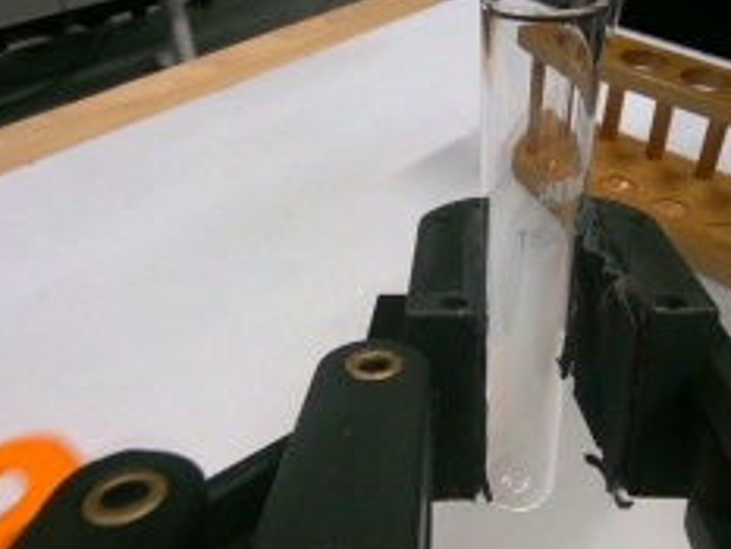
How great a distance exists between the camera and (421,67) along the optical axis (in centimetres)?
48.4

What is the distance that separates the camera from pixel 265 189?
38.1 cm

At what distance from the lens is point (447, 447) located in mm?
80

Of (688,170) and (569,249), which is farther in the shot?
(688,170)

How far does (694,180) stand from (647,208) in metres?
0.039

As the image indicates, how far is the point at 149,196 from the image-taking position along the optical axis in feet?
1.264

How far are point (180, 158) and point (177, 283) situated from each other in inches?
4.33

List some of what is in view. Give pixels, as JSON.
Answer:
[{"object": "upright glass tube", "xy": [534, 236]}]

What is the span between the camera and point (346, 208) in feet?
1.190

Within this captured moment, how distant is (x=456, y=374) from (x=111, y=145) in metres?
0.396

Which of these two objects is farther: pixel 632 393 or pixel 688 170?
pixel 688 170

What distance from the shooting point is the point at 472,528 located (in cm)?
22.5

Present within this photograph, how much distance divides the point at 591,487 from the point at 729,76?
184 mm

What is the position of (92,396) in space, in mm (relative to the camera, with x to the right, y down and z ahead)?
(-103, 47, 284)

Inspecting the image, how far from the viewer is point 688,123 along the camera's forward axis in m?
0.399

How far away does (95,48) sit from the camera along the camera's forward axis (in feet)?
6.813

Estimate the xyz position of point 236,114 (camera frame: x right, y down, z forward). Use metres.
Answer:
(-0.080, -0.103, 0.448)

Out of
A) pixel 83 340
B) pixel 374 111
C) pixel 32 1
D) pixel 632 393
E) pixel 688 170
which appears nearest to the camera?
pixel 632 393
